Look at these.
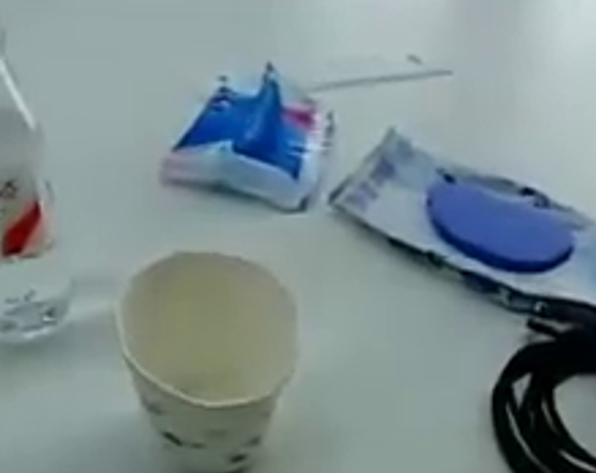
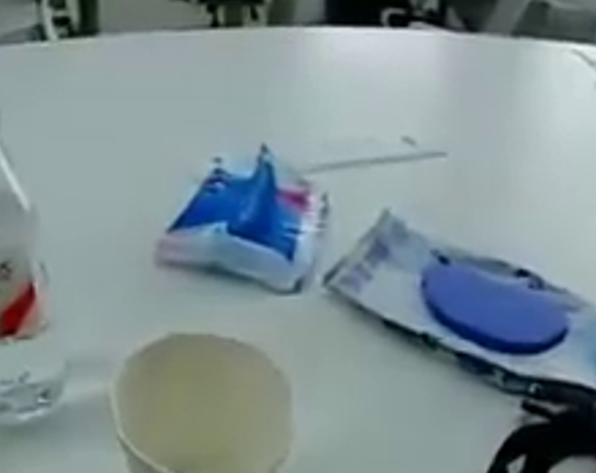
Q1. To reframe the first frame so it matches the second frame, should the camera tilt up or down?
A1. up

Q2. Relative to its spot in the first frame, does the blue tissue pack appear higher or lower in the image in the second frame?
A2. lower

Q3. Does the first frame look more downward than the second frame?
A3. yes

